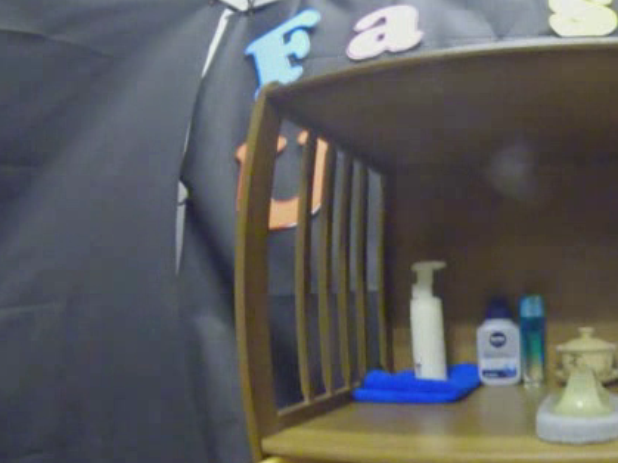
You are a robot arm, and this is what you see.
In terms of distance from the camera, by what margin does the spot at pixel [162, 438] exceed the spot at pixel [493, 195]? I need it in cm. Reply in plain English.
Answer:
Relative to the spot at pixel [493, 195], the spot at pixel [162, 438] is further back by 44.6 centimetres.
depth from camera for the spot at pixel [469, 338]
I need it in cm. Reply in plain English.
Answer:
The camera's distance to the spot at pixel [469, 338] comes out to 64.6 centimetres.
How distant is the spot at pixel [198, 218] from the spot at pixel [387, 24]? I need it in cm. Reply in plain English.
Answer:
Taking depth into account, the spot at pixel [387, 24] and the spot at pixel [198, 218] are 85.7 centimetres apart.
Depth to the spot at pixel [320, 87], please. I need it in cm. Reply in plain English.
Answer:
Judging by eye, the spot at pixel [320, 87] is 48.2 centimetres from the camera.
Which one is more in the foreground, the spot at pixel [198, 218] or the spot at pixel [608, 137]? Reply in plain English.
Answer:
In this photo, of the spot at pixel [198, 218] and the spot at pixel [608, 137], the one closer to the camera is the spot at pixel [608, 137].
